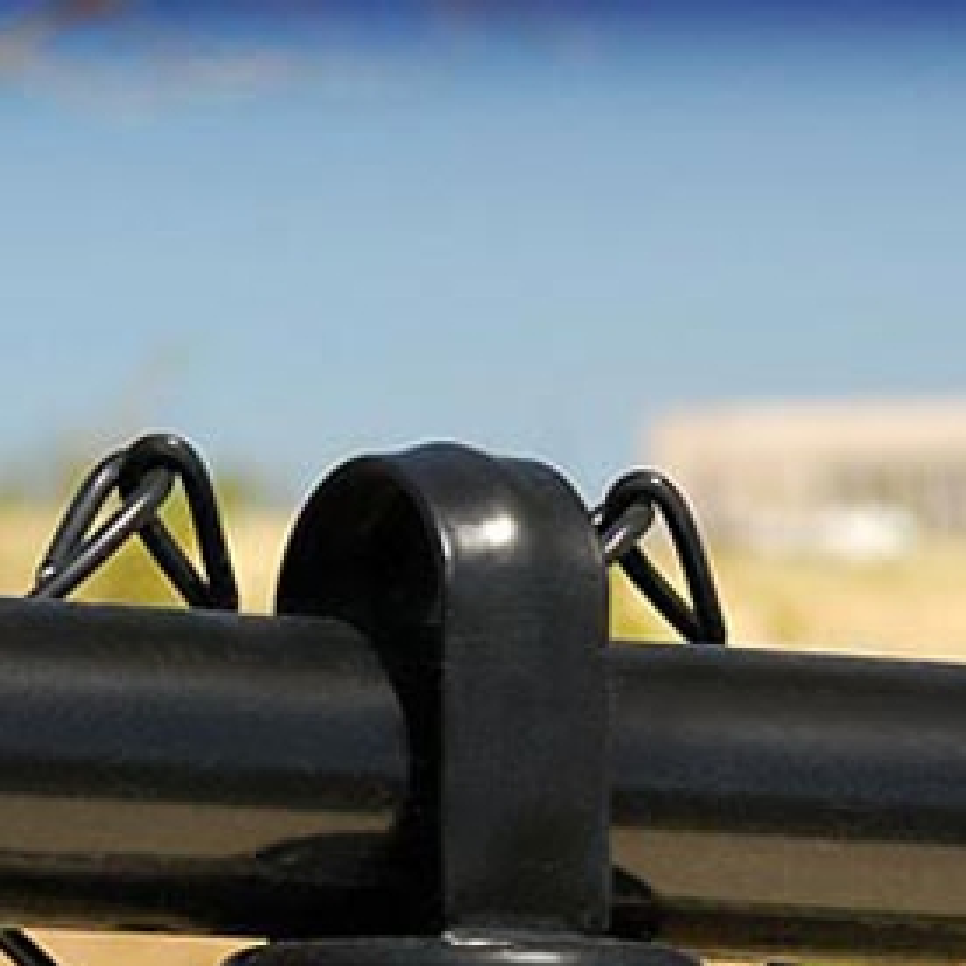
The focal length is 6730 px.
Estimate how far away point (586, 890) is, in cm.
101.1
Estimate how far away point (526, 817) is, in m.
1.005
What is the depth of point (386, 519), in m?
1.024
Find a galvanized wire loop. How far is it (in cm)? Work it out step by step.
Location: (141, 516)
Opposite edges: (54, 533), (222, 519)
Span in pixels = sqrt((222 - 54)^2 + (533 - 519)^2) = 169 px
Real span ≈ 2.7 cm
Distance from the camera = focal length * real span / span in pixels = 6730 * 2.7 / 169 = 107.5 cm
